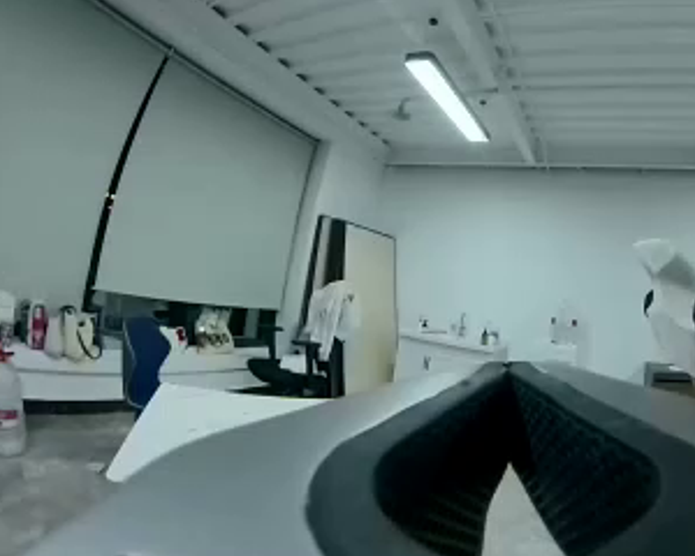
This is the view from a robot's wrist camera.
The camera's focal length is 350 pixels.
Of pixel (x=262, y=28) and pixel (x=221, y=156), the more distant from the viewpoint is pixel (x=221, y=156).
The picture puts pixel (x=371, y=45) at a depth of two hundred thirty-eight centimetres.
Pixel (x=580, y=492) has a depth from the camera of eight centimetres.
